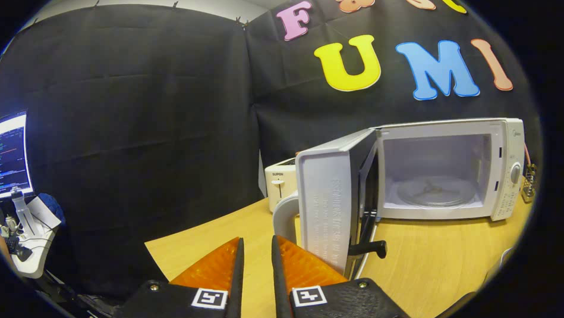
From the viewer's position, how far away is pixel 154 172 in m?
0.70

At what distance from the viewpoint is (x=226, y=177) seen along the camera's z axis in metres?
0.96

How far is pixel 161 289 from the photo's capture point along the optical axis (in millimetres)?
55

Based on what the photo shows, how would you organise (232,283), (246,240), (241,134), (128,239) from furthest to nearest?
(241,134) > (128,239) > (246,240) > (232,283)

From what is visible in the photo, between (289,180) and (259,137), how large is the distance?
24.74 inches

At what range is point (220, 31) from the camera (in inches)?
36.19

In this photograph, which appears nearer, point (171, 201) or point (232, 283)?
point (232, 283)

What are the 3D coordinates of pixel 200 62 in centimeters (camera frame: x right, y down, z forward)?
(-40.7, -58.4, 83.9)

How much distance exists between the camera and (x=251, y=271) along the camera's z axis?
29.5 cm

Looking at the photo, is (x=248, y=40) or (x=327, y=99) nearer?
(x=327, y=99)

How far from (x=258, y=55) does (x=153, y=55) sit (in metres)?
0.64

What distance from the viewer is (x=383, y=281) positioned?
213 millimetres

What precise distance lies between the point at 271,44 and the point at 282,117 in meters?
0.54

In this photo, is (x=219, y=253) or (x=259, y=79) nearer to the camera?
(x=219, y=253)

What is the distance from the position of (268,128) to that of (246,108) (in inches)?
7.22

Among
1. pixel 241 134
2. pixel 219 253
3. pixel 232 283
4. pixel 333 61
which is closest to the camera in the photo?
pixel 232 283

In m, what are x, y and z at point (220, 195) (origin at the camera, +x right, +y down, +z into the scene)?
(-0.307, 0.210, 0.937)

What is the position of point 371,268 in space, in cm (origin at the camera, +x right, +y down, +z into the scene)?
(15.9, 20.8, 25.6)

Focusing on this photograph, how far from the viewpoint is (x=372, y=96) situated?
0.74m

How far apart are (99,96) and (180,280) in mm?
894

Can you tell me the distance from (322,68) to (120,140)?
0.99 meters

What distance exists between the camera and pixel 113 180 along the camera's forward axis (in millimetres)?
565

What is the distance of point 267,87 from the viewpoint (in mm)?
1061
